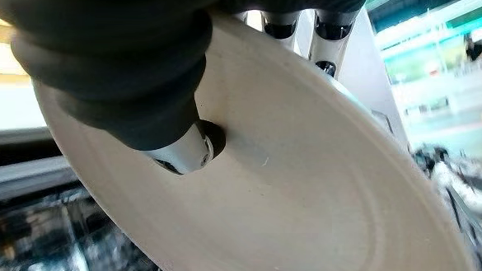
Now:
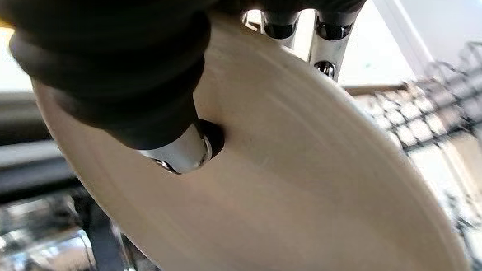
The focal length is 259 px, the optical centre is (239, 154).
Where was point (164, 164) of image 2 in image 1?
on the gripper
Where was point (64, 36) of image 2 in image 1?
on the gripper
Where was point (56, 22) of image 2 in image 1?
on the gripper
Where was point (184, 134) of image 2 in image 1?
on the gripper
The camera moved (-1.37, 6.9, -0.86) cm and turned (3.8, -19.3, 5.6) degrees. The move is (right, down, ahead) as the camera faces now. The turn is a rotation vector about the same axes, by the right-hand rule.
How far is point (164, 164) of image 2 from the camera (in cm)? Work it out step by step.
Same point in image 1: it moves with the camera, so can't triangulate
Depth ≈ 9.9 cm
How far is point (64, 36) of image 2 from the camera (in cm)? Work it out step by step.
Same point in image 1: it moves with the camera, so can't triangulate
Depth ≈ 4.7 cm
